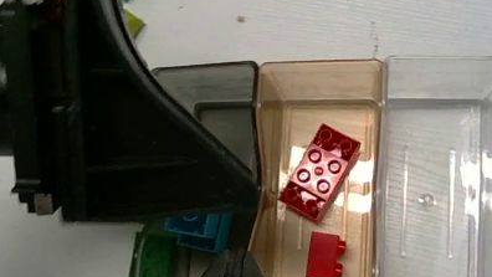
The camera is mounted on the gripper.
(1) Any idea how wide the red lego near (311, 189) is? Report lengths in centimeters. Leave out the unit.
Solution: 3
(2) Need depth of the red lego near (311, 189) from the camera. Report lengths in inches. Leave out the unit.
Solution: 14
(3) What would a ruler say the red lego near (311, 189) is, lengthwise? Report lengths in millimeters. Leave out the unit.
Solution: 64
